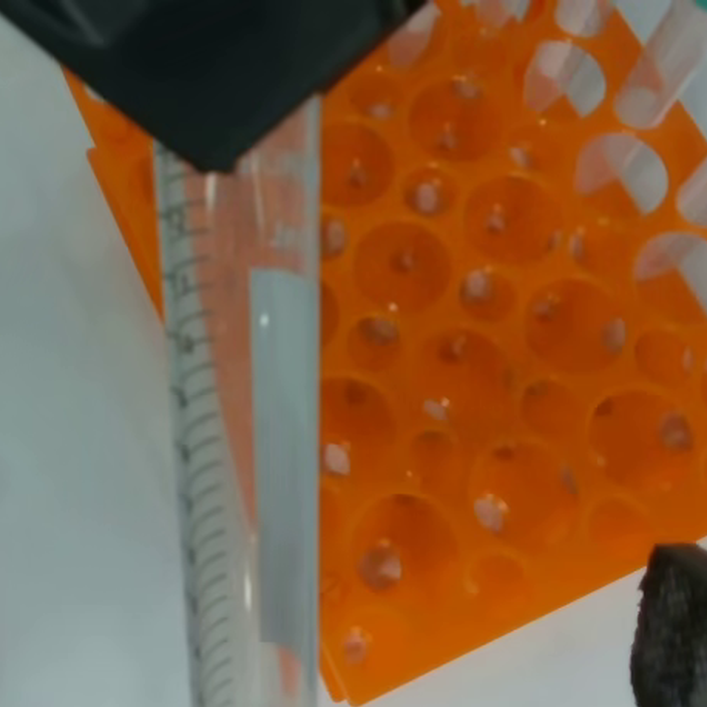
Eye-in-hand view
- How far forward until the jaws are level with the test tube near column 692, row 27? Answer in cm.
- approximately 16.8 cm
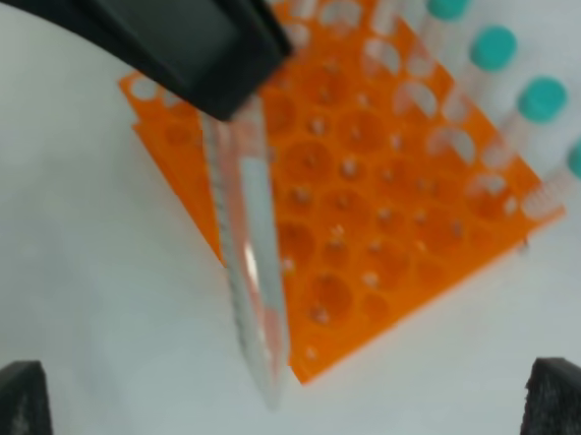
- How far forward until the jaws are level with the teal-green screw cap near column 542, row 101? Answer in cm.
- approximately 19.6 cm
